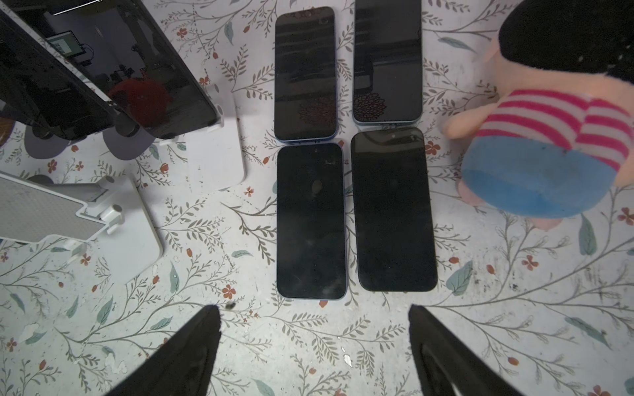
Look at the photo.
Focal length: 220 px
<question>Does the plush at pixel (549, 153) have to shift right or left so it's in the horizontal middle of the photo?</question>
<answer>Left</answer>
<question>Please state whether the plush at pixel (549, 153) is down or up from the blue-edged phone at pixel (304, 29) in the image frame.</question>
<answer>Down</answer>
<question>Moving 50cm along the pointing direction, do the gripper's fingertips overshoot the blue-edged phone at pixel (304, 29)?</question>
<answer>Yes</answer>
<question>To end up at the plush at pixel (549, 153), should the blue-edged phone at pixel (304, 29) be nudged left or right?</question>
<answer>Right</answer>
<question>Is the plush at pixel (549, 153) supposed to come closer to the camera or go farther from the camera to get to the blue-edged phone at pixel (304, 29)?</question>
<answer>Farther</answer>
